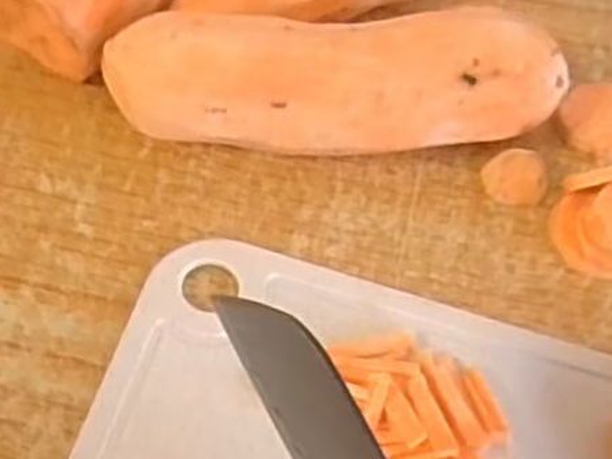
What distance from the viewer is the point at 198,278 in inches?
11.76

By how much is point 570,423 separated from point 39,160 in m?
0.20

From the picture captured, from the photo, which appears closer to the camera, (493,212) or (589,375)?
(589,375)

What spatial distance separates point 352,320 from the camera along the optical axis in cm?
29.3

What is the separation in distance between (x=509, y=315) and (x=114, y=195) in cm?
14.3

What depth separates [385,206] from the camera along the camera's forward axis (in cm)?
32.5

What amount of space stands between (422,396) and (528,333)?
0.05 m

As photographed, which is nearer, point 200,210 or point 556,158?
point 200,210

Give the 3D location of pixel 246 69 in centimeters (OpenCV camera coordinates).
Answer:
(-2.0, -5.4, 29.4)

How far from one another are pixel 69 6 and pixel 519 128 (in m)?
0.16

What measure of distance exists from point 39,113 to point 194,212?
0.239 ft

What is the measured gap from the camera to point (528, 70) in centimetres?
31.9

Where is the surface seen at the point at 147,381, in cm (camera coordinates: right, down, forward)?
(-5.0, 4.9, 27.3)

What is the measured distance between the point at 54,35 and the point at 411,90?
0.13 meters

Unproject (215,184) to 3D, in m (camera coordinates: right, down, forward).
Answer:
(-0.034, -0.016, 0.320)

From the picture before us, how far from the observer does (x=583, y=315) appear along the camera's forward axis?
0.31 m

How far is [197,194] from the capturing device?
317 mm

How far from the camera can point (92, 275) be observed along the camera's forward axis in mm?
294

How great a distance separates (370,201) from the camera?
0.33 meters

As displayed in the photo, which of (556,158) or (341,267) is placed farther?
(556,158)
